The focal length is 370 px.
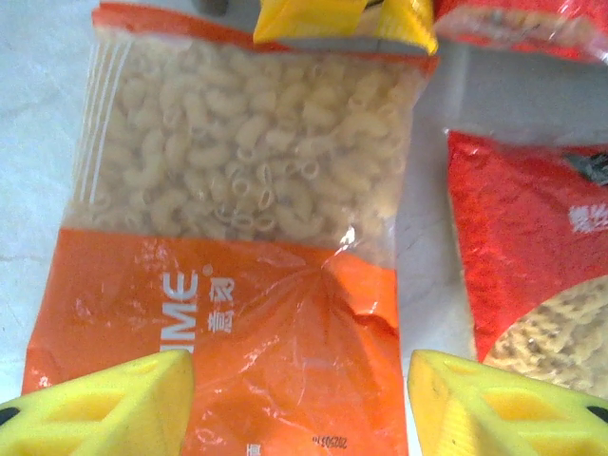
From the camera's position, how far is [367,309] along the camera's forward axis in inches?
7.12

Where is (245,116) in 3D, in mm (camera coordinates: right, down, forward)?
(-24, -52, 172)

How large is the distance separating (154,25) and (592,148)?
25.9 cm

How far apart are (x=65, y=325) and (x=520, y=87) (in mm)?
304

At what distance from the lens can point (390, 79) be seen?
0.18 meters

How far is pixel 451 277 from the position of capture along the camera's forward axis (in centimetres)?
22.3

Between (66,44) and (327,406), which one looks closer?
(327,406)

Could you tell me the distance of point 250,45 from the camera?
0.616 ft

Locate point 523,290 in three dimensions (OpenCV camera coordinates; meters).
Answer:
(0.112, 0.030, 0.184)

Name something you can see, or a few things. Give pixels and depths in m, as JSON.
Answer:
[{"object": "orange bag", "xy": [248, 238], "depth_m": 0.176}, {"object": "red bag", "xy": [541, 267], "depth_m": 0.183}]

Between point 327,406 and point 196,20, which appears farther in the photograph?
point 196,20

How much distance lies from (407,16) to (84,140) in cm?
15.4

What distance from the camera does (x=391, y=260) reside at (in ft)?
0.58

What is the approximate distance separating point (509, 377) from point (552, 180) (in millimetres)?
157

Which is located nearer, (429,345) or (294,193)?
(294,193)

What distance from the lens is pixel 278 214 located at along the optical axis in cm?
17.5

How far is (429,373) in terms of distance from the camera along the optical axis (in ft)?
0.26

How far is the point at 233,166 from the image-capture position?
0.559 feet
